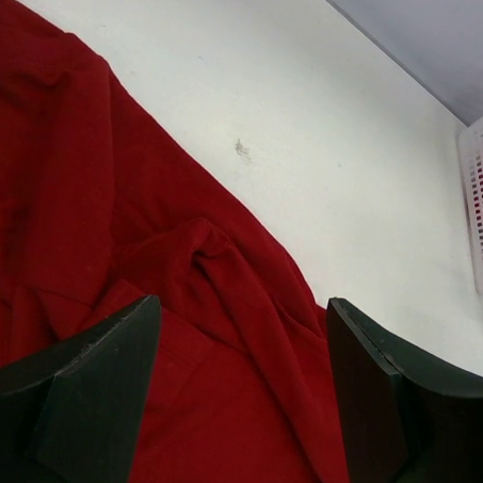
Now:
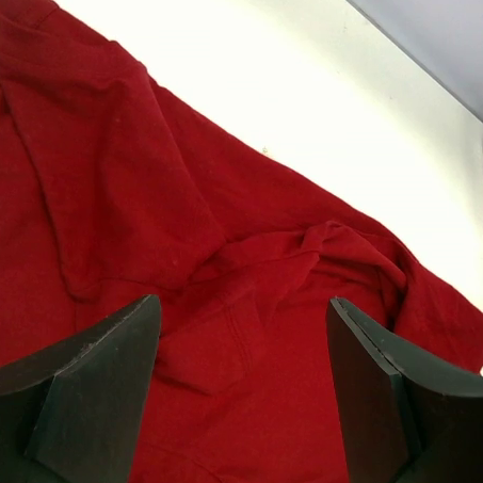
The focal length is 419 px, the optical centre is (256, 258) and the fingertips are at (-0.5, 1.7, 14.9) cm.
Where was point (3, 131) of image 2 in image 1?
out of view
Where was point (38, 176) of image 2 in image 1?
out of view
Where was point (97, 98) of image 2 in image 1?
[44, 91]
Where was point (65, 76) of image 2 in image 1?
[11, 67]
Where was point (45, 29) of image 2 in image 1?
out of view
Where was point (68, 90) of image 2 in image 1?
[14, 81]
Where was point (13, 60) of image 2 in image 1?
out of view
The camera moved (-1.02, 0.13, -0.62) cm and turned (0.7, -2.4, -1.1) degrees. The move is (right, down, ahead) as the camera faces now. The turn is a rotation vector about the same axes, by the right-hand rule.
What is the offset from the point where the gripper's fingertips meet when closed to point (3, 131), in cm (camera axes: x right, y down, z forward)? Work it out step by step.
Same point in image 1: out of view, so can't triangulate
Depth by eye ~ 24.3 cm
Right of the camera ~ -14.9 cm
Down from the camera ~ -7.4 cm
From the fingertips = (right, down, depth) - fingertips = (-14.9, -7.4, 24.3) - (-0.5, 1.7, 14.9) = (-14.4, -9.1, 9.4) cm
Between the fingers? no
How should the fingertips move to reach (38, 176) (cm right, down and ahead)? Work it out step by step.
Same point in image 1: out of view, so can't triangulate
Depth by eye ~ 24.8 cm
Right of the camera ~ -13.1 cm
Down from the camera ~ -4.9 cm
From the fingertips = (right, down, depth) - fingertips = (-13.1, -4.9, 24.8) - (-0.5, 1.7, 14.9) = (-12.6, -6.6, 9.9) cm
Between the fingers? no
